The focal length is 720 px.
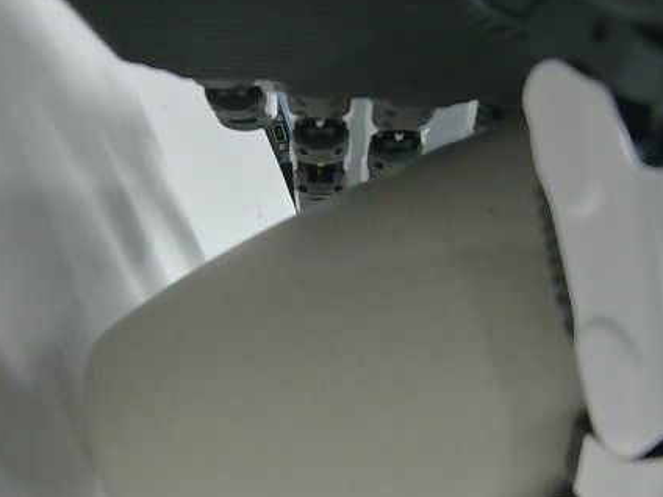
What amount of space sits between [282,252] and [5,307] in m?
0.068

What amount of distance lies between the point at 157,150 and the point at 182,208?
24 mm

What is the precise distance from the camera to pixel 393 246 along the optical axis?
0.359ft

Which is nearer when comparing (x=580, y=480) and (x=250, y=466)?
(x=580, y=480)

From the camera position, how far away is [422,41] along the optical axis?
0.282ft

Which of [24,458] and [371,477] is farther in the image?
[24,458]

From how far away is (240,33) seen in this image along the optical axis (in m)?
0.085

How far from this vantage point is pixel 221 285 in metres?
0.122

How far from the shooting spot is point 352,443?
109 millimetres

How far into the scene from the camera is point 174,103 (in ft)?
1.043

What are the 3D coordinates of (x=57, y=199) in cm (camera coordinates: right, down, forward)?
(-7.0, -1.3, 18.4)

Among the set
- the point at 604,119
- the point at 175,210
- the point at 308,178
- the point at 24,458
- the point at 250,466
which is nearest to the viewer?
the point at 604,119

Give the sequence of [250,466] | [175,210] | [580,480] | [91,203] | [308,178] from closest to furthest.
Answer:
[580,480], [250,466], [308,178], [91,203], [175,210]

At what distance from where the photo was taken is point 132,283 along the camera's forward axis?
0.215 meters

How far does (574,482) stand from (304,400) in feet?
0.132

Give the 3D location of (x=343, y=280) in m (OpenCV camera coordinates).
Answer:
(0.002, 0.005, 0.111)

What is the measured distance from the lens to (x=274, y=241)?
0.122 meters

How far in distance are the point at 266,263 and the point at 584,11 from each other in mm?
65

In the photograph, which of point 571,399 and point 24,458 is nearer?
point 571,399

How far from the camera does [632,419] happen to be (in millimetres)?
80

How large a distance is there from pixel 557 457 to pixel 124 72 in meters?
0.215

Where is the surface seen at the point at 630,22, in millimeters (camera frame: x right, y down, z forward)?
(27, -20, 67)

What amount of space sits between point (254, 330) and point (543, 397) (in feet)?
0.147
